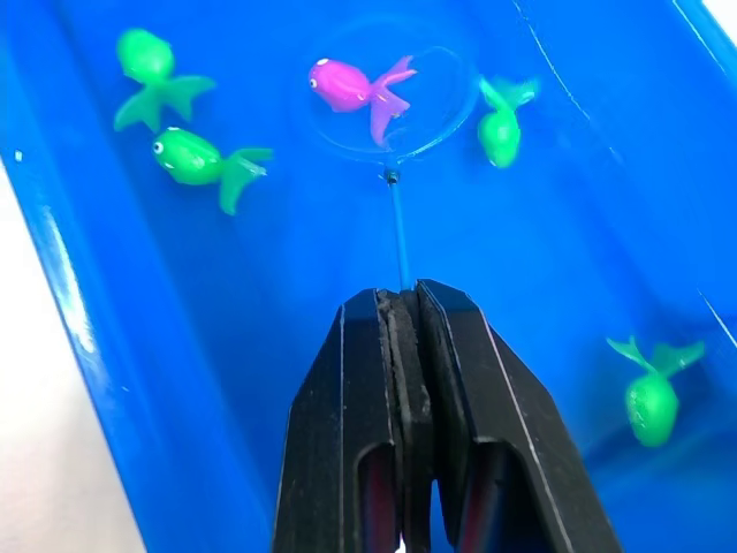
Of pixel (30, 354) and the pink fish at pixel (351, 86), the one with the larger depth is the pink fish at pixel (351, 86).
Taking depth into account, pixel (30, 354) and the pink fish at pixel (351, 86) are 0.130 m apart.
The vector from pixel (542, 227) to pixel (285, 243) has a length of 0.094 m.
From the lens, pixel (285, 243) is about 0.154 m away.
